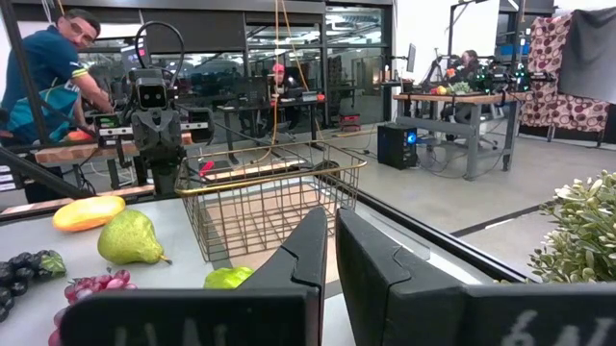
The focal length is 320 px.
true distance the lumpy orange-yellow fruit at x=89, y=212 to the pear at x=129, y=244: 20 centimetres.
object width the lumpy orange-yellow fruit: 6 centimetres.
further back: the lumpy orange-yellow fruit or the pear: The lumpy orange-yellow fruit.
